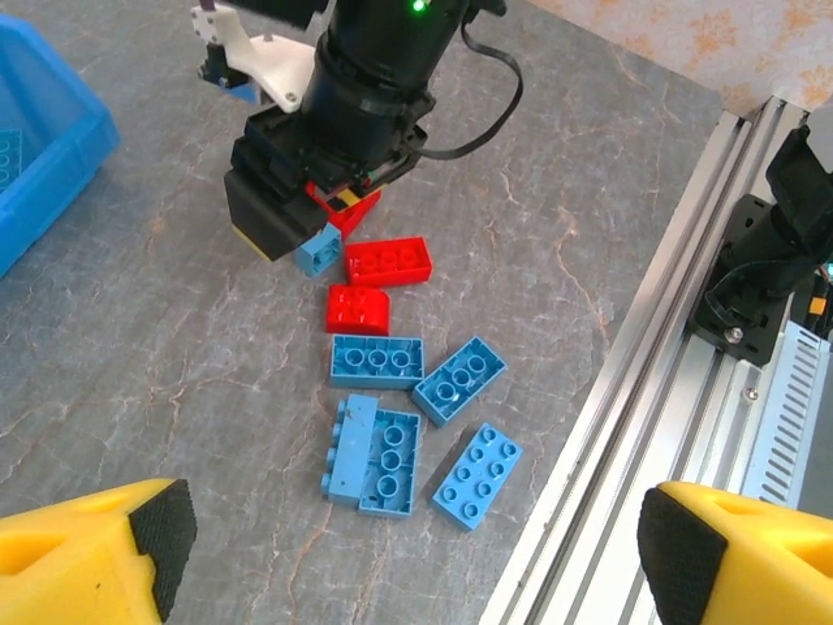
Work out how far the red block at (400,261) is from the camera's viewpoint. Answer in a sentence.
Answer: In this image, the depth of the red block at (400,261) is roughly 40.2 cm.
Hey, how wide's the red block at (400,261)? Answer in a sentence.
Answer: The red block at (400,261) is roughly 3.6 cm across.
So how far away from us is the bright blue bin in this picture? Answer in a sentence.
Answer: Along the camera's viewing axis, the bright blue bin is 36.2 cm out.
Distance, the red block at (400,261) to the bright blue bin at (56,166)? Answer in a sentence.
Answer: Measured in 3D, the distance from the red block at (400,261) to the bright blue bin at (56,166) is 25.6 cm.
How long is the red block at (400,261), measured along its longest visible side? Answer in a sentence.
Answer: The span of the red block at (400,261) along its longest direction is 6.7 cm.
